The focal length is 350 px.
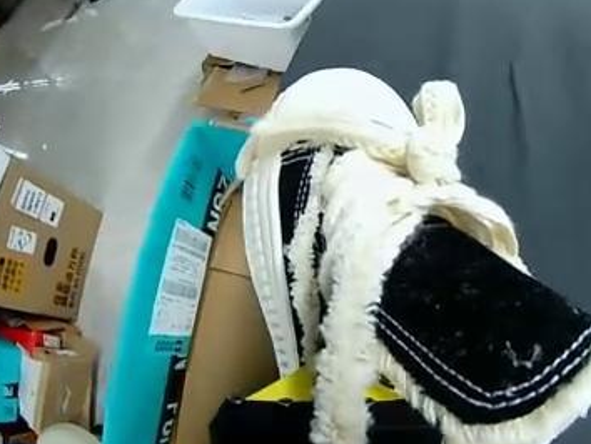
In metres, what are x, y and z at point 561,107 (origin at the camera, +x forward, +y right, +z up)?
(0.401, 0.395, 0.181)

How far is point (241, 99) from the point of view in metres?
1.12

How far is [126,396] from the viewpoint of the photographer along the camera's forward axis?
0.25m

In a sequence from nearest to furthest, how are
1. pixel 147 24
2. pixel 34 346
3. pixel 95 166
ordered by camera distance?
pixel 34 346 → pixel 95 166 → pixel 147 24

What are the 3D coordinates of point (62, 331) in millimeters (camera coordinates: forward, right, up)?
(1134, -940, -415)

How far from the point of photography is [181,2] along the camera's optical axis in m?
0.86

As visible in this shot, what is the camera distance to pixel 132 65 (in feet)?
5.49

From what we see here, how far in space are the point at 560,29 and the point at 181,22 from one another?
188.4 centimetres

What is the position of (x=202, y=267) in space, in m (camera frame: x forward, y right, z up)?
(0.370, -0.100, -0.048)

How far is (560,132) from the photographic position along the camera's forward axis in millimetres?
389

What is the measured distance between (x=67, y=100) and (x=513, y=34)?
218.7 cm

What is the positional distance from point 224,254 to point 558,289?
403 millimetres

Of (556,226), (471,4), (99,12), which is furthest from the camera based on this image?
(99,12)

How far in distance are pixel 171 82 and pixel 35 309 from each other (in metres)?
1.18

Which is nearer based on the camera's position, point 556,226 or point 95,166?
point 556,226

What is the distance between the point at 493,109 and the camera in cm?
41.7

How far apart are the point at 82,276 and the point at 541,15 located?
1.71 metres

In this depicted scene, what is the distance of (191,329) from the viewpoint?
0.35 m

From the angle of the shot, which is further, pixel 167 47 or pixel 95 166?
pixel 167 47

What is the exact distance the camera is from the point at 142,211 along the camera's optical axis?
4.427 feet

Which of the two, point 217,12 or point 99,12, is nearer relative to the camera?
point 217,12

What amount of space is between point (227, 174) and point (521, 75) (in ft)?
1.50

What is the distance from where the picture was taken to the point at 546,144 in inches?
15.25
